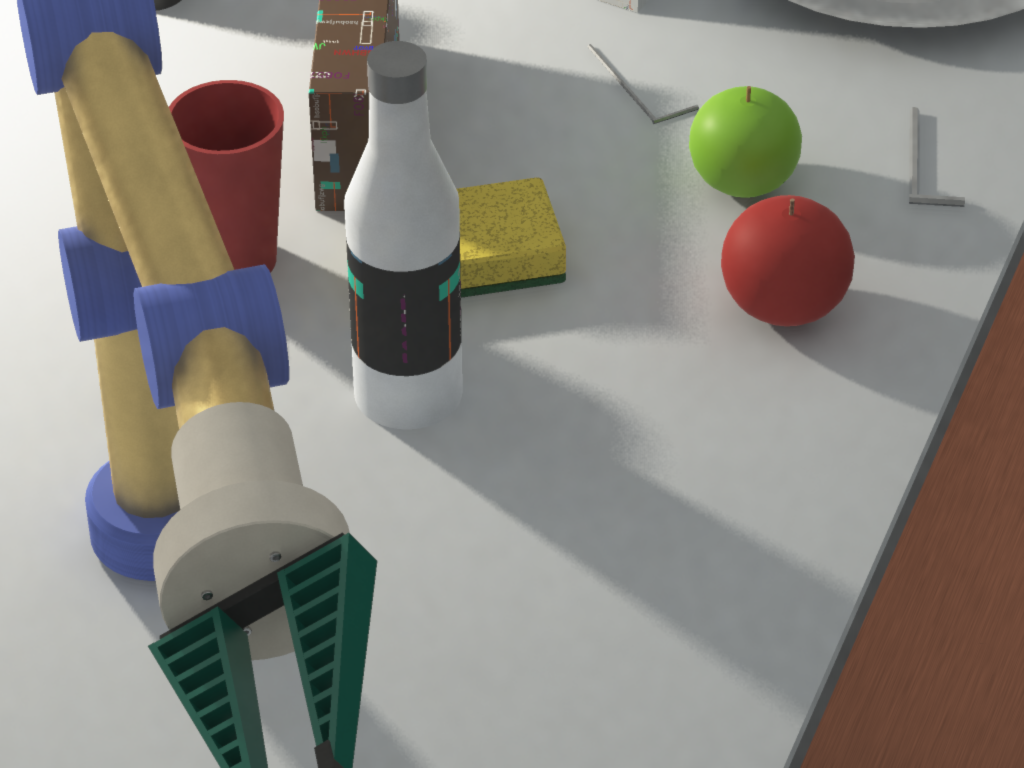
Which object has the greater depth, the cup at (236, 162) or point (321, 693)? cup at (236, 162)
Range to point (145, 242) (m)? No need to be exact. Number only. 1.4
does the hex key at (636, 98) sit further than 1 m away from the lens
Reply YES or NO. YES
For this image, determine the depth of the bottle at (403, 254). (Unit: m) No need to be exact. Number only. 1.6
